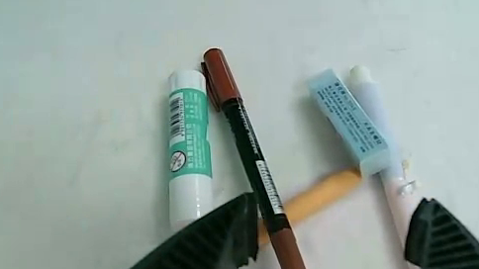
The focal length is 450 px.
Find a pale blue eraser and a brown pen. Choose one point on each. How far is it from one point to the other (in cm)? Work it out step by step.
Pale blue eraser: pixel (349, 121), depth ≈ 19.9 cm
Brown pen: pixel (252, 165), depth ≈ 19.3 cm
Difference across the image ≈ 4.7 cm
Depth difference = 19.9 − 19.3 = 0.6 cm
Straight-line distance = √(difference across the image² + depth difference²) = √(4.7² + 0.6²) = 4.7 cm
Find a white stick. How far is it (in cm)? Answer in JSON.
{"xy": [376, 111], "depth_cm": 21.1}
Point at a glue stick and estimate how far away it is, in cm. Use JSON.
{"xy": [190, 147], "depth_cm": 19.6}
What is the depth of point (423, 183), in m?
0.206
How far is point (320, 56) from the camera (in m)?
0.242
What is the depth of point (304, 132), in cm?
22.1
